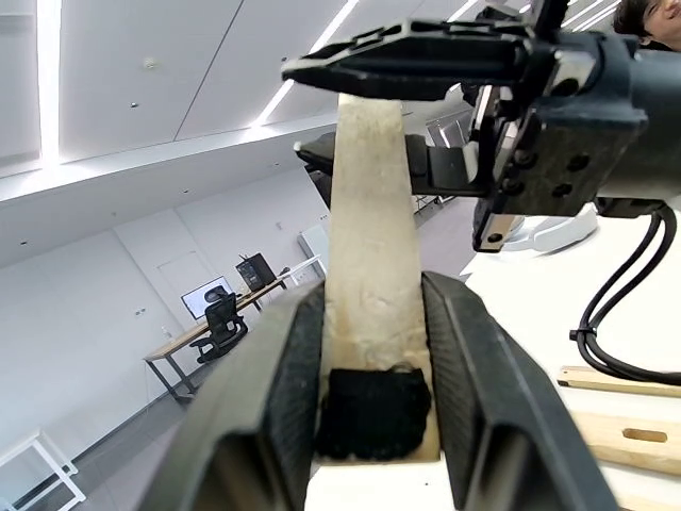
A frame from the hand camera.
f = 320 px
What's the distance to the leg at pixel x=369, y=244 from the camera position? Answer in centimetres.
9.4

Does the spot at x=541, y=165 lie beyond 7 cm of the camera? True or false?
True

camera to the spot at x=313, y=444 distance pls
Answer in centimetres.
6.8

